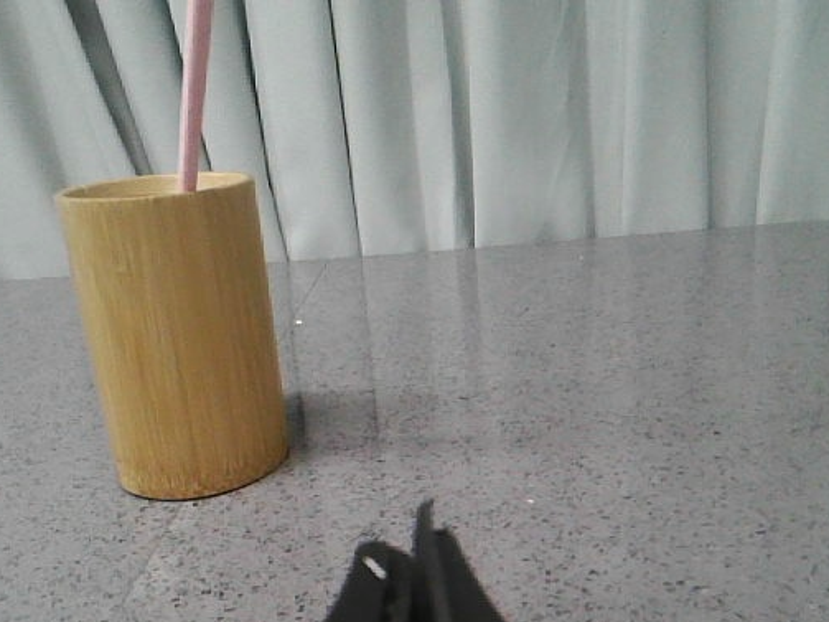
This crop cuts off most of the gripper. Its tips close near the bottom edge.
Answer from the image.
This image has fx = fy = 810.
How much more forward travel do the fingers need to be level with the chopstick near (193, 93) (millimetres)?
210 mm
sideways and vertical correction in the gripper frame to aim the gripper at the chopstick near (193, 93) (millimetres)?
left: 76 mm and up: 63 mm
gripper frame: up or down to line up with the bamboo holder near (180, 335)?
down
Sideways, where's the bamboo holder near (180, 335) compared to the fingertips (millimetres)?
left: 90 mm
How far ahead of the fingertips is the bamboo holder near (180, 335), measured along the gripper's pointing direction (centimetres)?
21.3 cm
